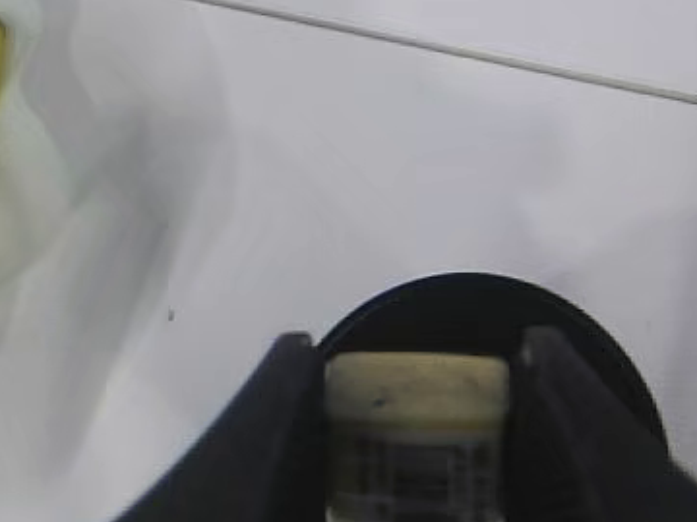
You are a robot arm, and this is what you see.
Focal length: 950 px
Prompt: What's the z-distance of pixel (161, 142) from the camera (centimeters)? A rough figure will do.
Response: 34

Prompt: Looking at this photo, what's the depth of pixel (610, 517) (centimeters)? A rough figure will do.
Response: 8

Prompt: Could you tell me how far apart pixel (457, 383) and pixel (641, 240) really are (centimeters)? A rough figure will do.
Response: 21

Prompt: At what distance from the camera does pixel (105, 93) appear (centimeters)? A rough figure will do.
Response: 34

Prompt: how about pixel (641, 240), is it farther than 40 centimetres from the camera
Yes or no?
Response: No.

